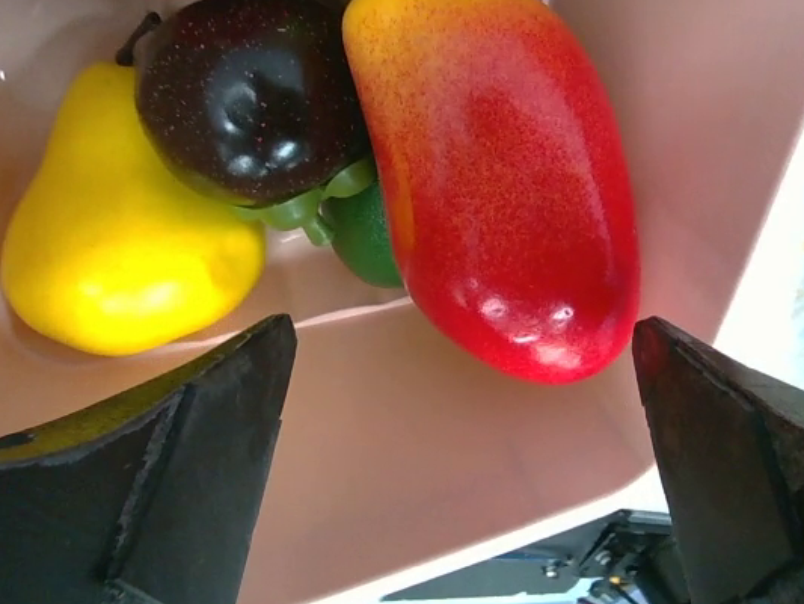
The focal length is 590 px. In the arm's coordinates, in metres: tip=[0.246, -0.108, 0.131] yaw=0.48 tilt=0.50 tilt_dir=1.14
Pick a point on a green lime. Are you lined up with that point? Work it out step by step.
Green lime: pixel (356, 218)
Where the gripper would land: (464, 329)
Gap right in the image: about -0.011 m
Gap up in the image: about 0.001 m
Image right, in the arm's axes = (cos(yaw), sin(yaw)) = (cos(0.48), sin(0.48)) = (0.887, 0.462)
Image up, in the arm's axes = (-sin(yaw), cos(yaw)) = (-0.462, 0.887)
Move = gap right * image right + gap up * image up = -0.011 * (0.887, 0.462) + 0.001 * (-0.462, 0.887) = (-0.010, -0.004) m
New position = tip + move = (0.246, -0.108) + (-0.010, -0.004) = (0.236, -0.112) m
Distance to move = sqrt((-0.010)^2 + (-0.004)^2) = 0.011 m
Lined up (within 0.02 m)? 0.011 < 0.02, so yes
